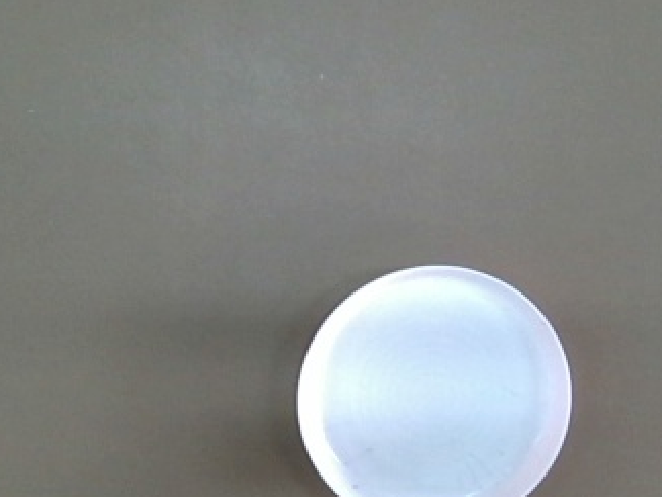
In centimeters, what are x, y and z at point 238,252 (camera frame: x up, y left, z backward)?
(-0.4, 6.3, -53.9)

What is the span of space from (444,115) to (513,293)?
127 mm

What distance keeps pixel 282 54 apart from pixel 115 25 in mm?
111

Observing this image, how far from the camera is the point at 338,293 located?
1.775 ft

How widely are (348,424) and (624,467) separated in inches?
7.85

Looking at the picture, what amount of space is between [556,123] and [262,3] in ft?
0.688

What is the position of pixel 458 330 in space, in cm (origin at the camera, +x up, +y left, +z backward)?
(-5.7, -8.7, -53.9)

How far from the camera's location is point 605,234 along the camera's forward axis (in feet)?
1.769

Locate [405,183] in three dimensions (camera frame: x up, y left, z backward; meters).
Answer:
(0.043, -0.050, -0.537)

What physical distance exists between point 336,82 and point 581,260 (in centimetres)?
20.5

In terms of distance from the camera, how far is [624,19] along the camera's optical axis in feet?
1.744

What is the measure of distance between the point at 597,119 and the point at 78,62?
34.6cm

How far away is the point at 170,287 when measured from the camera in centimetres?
54.0

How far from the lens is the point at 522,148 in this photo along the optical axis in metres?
0.536

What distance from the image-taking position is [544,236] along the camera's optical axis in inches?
21.23

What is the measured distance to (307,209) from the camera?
53.8 centimetres

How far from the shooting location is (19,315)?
0.541m

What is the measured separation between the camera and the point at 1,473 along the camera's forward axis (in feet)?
1.795
